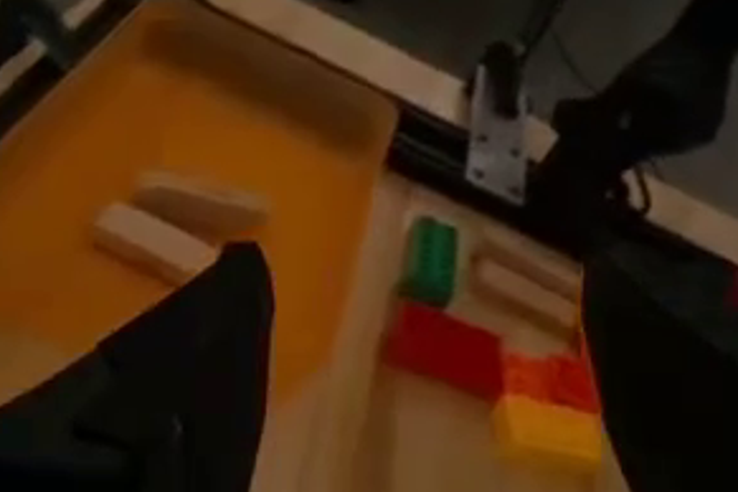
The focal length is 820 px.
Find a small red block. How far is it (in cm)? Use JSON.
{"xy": [445, 351], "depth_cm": 48.2}
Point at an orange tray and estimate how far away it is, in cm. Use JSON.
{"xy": [191, 100], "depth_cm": 58.8}
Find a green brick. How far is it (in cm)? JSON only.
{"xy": [434, 237], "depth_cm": 55.9}
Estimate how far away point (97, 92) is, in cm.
52.5
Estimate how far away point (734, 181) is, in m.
2.799
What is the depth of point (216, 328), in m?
0.079
